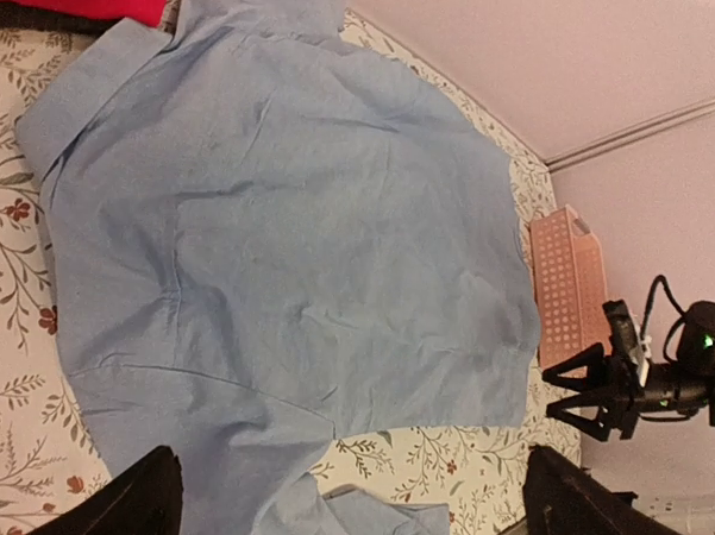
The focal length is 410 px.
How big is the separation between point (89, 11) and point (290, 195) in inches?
8.85

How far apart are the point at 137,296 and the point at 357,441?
0.22 metres

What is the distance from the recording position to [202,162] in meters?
0.28

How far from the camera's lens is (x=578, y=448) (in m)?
0.69

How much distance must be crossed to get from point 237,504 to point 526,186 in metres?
0.73

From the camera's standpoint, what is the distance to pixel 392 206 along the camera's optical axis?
0.42 m

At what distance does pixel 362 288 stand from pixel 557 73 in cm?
57.8

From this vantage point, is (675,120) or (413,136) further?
(675,120)

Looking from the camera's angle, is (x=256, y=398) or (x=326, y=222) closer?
(x=256, y=398)

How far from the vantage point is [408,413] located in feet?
1.27

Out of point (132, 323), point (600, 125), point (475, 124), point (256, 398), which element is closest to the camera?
point (132, 323)

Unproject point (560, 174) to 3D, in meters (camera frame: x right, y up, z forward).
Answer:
(0.512, 0.235, 0.917)

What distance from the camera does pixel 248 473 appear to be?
216 millimetres

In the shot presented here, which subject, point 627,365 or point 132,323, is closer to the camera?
point 132,323

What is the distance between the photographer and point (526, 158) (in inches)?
30.95

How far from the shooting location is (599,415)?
35.8 centimetres

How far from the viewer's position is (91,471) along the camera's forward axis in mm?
194

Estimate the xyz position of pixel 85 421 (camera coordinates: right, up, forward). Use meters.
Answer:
(-0.169, -0.096, 0.200)

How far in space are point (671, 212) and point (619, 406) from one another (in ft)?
2.00

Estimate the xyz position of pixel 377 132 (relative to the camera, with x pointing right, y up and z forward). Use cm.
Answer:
(2.2, 14.8, 42.9)

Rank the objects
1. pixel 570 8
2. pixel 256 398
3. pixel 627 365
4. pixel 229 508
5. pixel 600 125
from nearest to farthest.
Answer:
1. pixel 229 508
2. pixel 256 398
3. pixel 627 365
4. pixel 570 8
5. pixel 600 125

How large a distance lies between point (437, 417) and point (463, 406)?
1.97 inches

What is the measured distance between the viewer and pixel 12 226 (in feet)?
0.63
